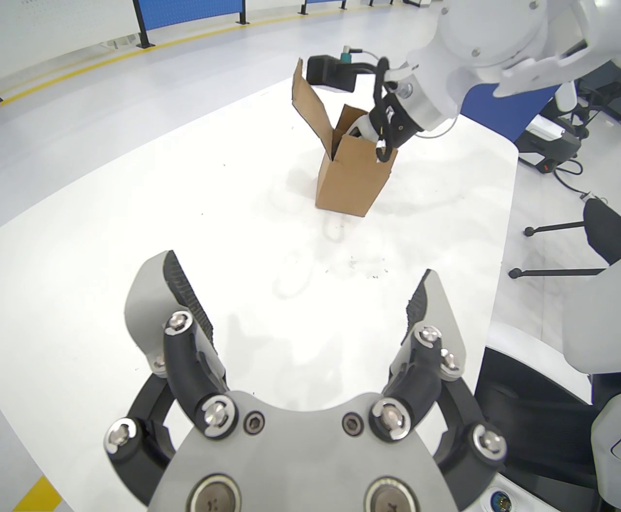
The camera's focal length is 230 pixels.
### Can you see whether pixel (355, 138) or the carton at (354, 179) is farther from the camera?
the carton at (354, 179)

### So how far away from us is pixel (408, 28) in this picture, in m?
3.866 m

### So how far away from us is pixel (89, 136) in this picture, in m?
1.342 m

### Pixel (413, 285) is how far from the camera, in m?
0.313 m

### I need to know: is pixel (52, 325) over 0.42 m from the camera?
no

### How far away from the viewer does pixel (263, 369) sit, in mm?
233 mm

